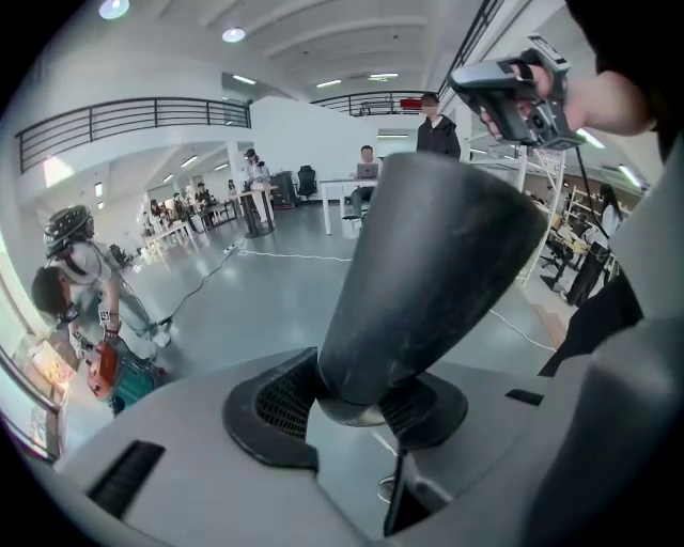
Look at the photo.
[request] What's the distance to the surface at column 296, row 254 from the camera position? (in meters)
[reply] 1.87 meters.
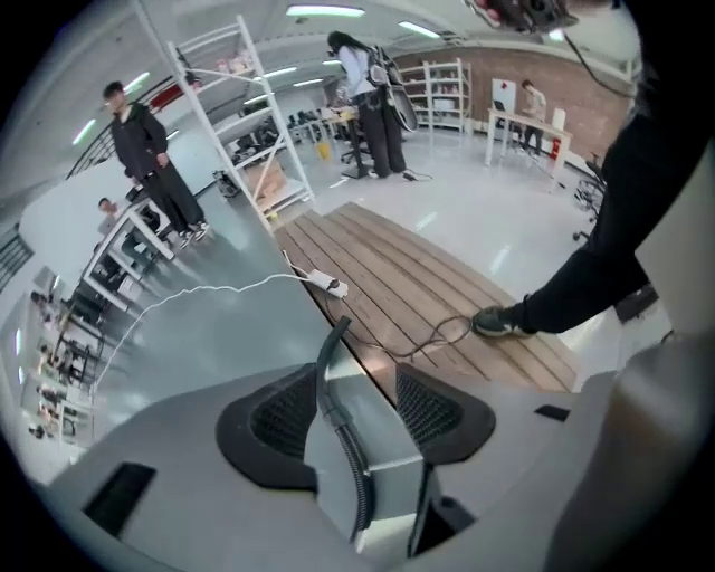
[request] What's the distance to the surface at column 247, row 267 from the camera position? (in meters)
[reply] 0.80 meters.
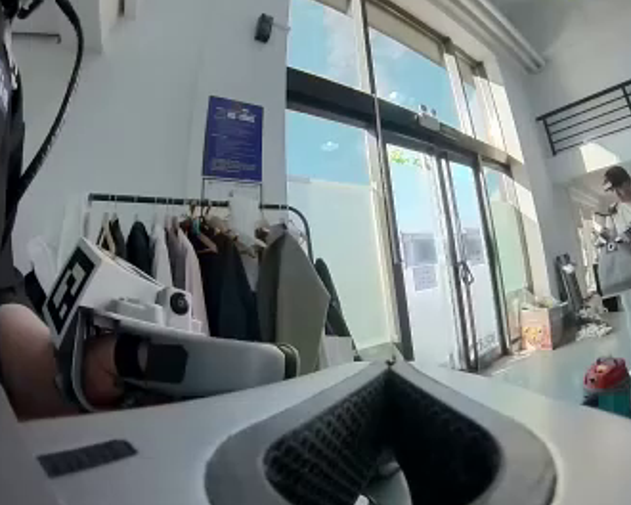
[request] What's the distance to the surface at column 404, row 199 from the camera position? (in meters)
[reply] 2.46 meters.
